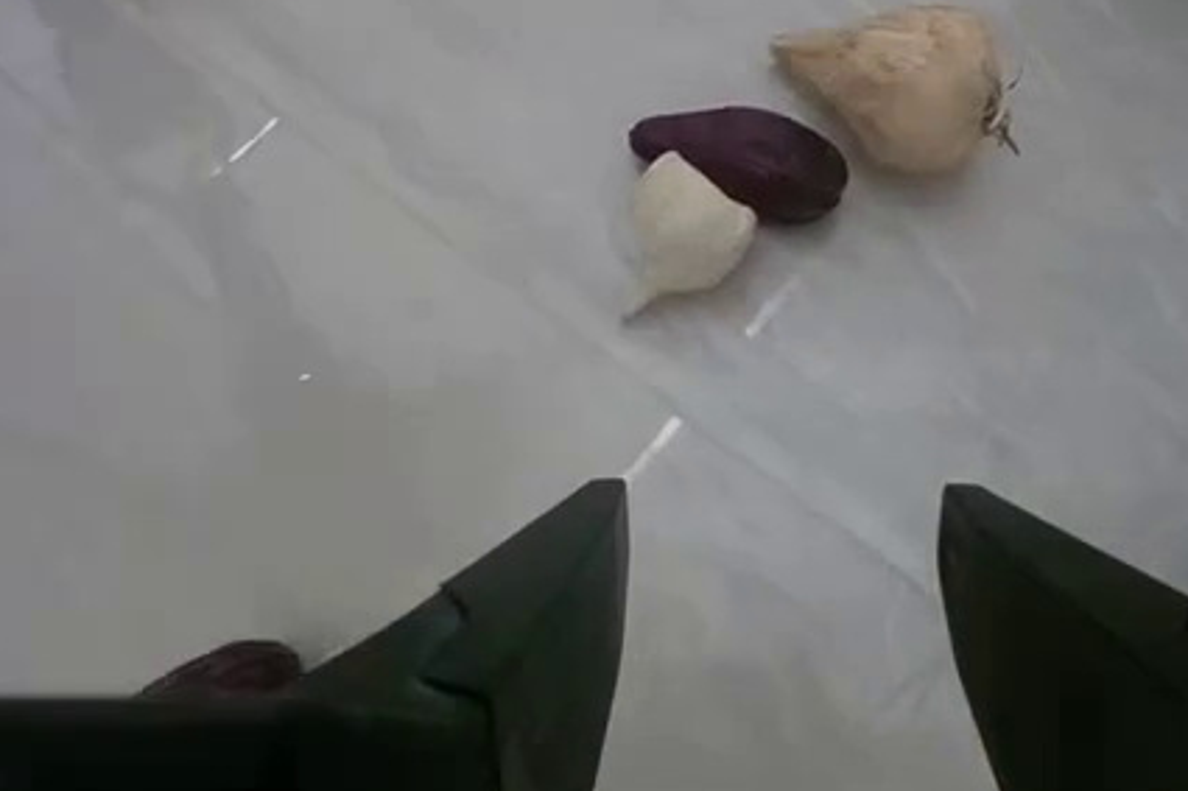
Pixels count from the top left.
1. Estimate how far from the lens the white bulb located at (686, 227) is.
0.227 metres
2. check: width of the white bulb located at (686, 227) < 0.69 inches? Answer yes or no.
no
